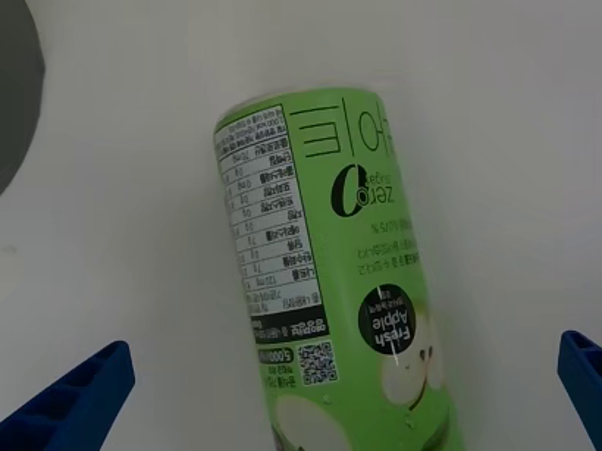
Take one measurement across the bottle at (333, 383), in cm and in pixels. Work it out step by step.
Physical size ~ 5.9 cm
Edges: (265, 399), (441, 360)
Size in the image = sqrt((441 - 265)**2 + (399 - 360)**2) = 180 px
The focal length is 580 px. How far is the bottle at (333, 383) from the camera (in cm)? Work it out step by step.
Depth = focal length * physical size / size in the image = 580 * 5.9 / 180 = 19.0 cm
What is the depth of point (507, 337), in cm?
22.1
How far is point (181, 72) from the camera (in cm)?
25.9
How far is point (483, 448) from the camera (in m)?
0.219
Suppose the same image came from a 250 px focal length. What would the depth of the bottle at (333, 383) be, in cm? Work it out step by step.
Depth = focal length * physical size / size in the image = 250 * 5.9 / 180 = 8.2 cm
